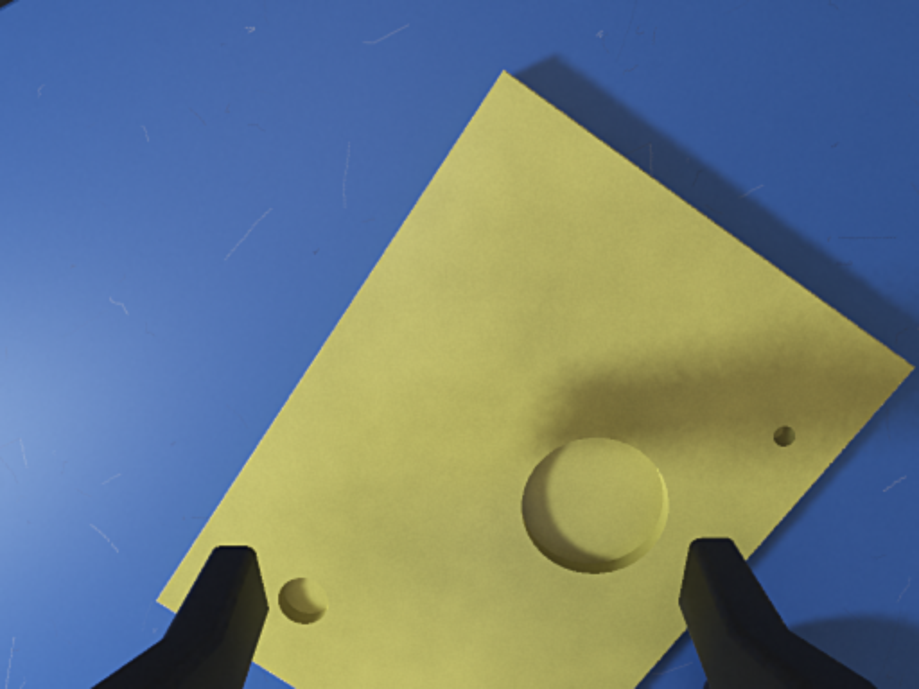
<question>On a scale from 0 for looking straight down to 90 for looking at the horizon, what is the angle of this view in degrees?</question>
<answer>11</answer>
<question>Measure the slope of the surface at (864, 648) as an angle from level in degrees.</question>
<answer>0</answer>
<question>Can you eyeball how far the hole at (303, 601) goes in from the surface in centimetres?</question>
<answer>0.6</answer>
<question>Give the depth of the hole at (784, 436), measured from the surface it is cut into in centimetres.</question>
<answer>0.8</answer>
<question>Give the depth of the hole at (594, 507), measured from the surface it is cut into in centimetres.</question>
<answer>0.6</answer>
